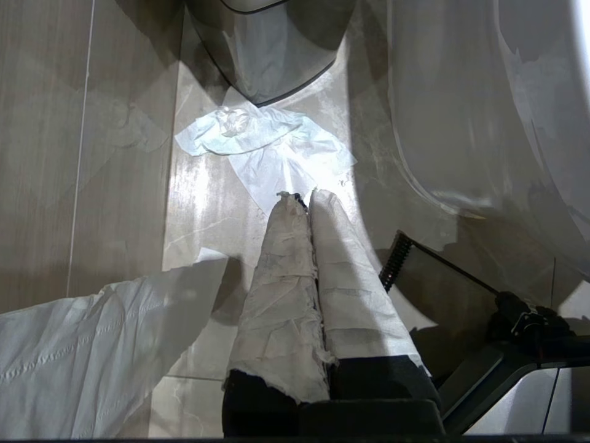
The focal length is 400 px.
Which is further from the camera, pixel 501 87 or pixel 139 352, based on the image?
pixel 501 87

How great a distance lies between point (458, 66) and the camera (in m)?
0.423

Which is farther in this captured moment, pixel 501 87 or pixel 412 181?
pixel 412 181

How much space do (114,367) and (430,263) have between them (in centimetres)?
51.2

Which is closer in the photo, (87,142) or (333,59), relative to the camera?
(87,142)

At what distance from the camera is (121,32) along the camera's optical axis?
404 mm

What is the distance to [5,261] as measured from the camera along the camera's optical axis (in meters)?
0.262

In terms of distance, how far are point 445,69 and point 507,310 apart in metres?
0.290

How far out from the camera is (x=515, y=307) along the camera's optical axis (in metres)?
0.485

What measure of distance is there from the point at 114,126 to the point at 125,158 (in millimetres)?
45

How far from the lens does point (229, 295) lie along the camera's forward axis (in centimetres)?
60.6

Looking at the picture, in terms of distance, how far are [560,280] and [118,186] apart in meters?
0.645

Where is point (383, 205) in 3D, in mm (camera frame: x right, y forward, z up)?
(134, 627, 25)

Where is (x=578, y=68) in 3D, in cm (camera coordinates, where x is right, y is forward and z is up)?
(14.7, 22.0, 8.0)

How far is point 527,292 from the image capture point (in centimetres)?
63.5

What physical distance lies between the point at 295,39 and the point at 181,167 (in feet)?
0.881

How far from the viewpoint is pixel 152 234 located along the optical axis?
551 mm

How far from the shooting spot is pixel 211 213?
614 mm

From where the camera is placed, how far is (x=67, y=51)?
30.8cm

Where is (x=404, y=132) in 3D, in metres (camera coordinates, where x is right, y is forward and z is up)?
(0.162, 0.613, 0.133)

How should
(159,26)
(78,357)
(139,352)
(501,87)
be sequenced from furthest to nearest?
(159,26) → (501,87) → (139,352) → (78,357)

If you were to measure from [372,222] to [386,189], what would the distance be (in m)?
0.055

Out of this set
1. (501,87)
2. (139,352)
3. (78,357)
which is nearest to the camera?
(78,357)
